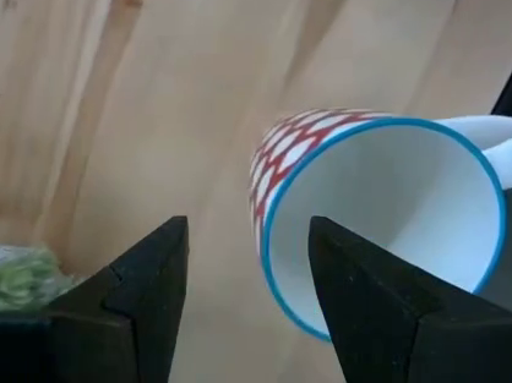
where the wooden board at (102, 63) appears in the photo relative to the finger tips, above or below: above
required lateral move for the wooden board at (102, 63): left
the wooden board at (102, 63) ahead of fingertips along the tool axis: 12.5 cm
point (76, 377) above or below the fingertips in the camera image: below
